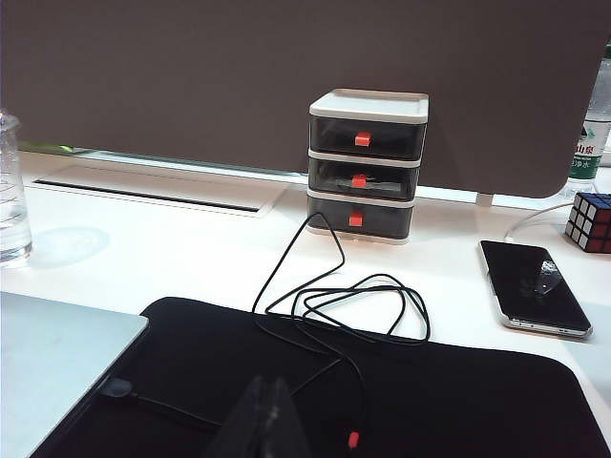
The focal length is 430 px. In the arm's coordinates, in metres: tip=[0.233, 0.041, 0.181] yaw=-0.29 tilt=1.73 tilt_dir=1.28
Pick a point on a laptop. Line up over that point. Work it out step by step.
Laptop: at (57, 366)
Spot straight below the gripper: below the picture
Error right in the picture ≈ -0.160 m
Error up in the picture ≈ 0.163 m
Picture right, in the arm's axes = (cos(yaw), sin(yaw)) = (cos(-0.29), sin(-0.29)) = (0.958, -0.286)
Picture up, in the arm's axes = (-sin(yaw), cos(yaw)) = (0.286, 0.958)
Move = error right · picture right + error up · picture up = -0.160 · (0.958, -0.286) + 0.163 · (0.286, 0.958) = (-0.107, 0.202) m
Goal = tip + move = (0.233, 0.041) + (-0.107, 0.202) = (0.126, 0.243) m
Distance to move = √((-0.107)² + 0.202²) = 0.229 m
Already lined up (within 0.02 m)? 0.229 ≥ 0.02, so no
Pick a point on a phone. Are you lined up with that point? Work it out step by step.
Phone: at (534, 287)
Spot straight below the gripper: below the picture
Error right in the picture ≈ 0.232 m
Error up in the picture ≈ 0.304 m
Picture right, in the arm's axes = (cos(yaw), sin(yaw)) = (cos(-0.29), sin(-0.29)) = (0.958, -0.286)
Picture up, in the arm's axes = (-sin(yaw), cos(yaw)) = (0.286, 0.958)
Move = error right · picture right + error up · picture up = 0.232 · (0.958, -0.286) + 0.304 · (0.286, 0.958) = (0.309, 0.225) m
Goal = tip + move = (0.233, 0.041) + (0.309, 0.225) = (0.542, 0.266) m
Distance to move = √(0.309² + 0.225²) = 0.382 m
Lined up (within 0.02 m)? 0.382 ≥ 0.02, so no
